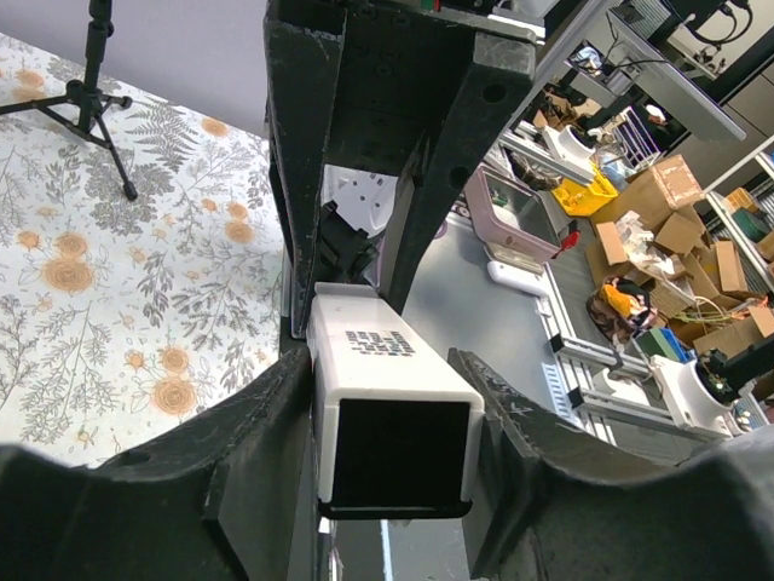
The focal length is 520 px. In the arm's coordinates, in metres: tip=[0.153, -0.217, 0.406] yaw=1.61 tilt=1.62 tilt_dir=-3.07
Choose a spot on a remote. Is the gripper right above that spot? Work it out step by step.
Remote: pixel (380, 363)
Where the gripper would land: (385, 361)
Gap right in the image ~ -0.016 m
Gap up in the image ~ -0.023 m
Image right, in the arm's axes = (cos(yaw), sin(yaw)) = (cos(1.61), sin(1.61)) = (-0.039, 0.999)
Image up, in the arm's axes = (-sin(yaw), cos(yaw)) = (-0.999, -0.039)
Move = gap right * image right + gap up * image up = -0.016 * (-0.039, 0.999) + (-0.023) * (-0.999, -0.039) = (0.024, -0.015) m
Target = tip + move = (0.153, -0.217) + (0.024, -0.015) = (0.177, -0.232) m
Length of the move = sqrt(0.024**2 + (-0.015)**2) = 0.028 m
Lined up (within 0.02 m)? 0.028 >= 0.02, so no
